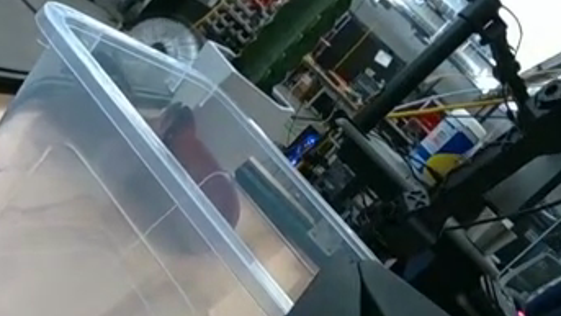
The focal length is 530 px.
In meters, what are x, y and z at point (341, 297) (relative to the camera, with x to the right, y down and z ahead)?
(0.010, 0.022, 0.083)

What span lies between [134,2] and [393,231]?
392.3 cm

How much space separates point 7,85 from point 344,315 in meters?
0.56

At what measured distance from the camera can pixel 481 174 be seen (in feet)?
2.25

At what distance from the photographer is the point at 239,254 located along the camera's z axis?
0.23 meters

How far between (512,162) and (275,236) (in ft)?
1.24

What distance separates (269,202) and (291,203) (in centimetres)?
2.1

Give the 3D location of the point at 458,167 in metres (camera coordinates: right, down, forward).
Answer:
(0.252, 0.014, 0.732)

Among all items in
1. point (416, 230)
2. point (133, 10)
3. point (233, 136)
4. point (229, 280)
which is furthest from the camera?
point (133, 10)

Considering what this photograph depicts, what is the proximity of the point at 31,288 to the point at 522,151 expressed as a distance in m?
0.58

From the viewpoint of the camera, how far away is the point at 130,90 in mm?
397

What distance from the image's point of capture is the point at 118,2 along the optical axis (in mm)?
4195

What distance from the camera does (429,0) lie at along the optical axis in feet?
16.32

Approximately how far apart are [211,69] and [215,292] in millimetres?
497

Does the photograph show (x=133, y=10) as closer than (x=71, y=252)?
No

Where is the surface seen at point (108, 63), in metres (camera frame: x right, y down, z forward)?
(-0.113, -0.062, 0.362)

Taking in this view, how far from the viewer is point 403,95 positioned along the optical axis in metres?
1.29

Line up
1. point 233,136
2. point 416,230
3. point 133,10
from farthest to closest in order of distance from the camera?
point 133,10
point 416,230
point 233,136

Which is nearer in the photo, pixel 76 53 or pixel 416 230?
pixel 76 53

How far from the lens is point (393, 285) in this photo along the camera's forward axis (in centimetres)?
8.8

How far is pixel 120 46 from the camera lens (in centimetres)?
36.3

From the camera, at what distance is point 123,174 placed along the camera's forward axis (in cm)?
27.6

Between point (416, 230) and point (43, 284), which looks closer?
point (43, 284)
